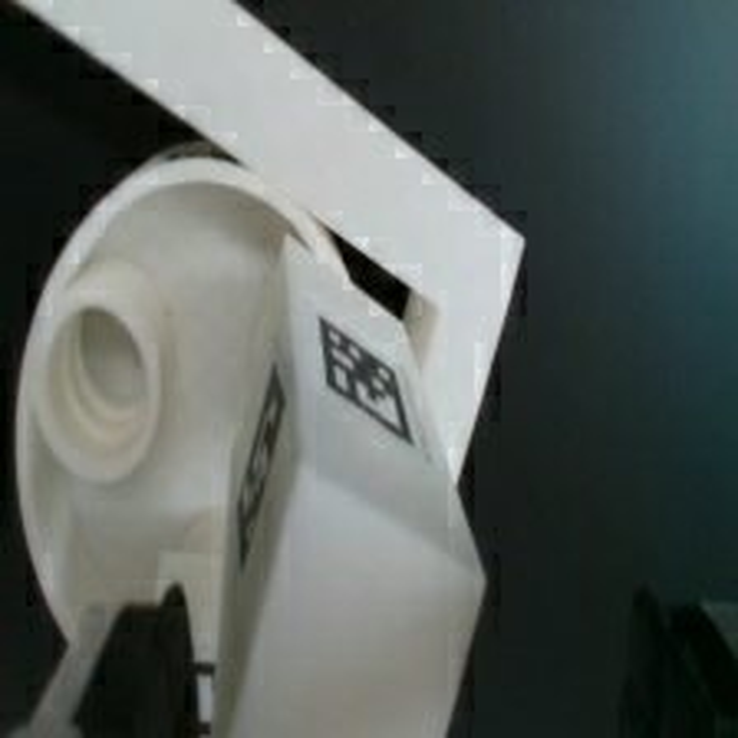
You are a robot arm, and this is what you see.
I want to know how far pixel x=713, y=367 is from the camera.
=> 21.3 cm
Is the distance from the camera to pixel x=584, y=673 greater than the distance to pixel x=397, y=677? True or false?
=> True
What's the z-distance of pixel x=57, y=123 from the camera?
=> 15.5 cm
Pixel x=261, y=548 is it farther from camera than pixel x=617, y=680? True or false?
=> False
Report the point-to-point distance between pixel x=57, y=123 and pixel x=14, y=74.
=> 1.3 cm
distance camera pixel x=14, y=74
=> 15.1 cm
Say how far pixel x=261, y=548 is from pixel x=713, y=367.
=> 20.3 cm
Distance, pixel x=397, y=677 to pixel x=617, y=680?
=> 18.9 cm
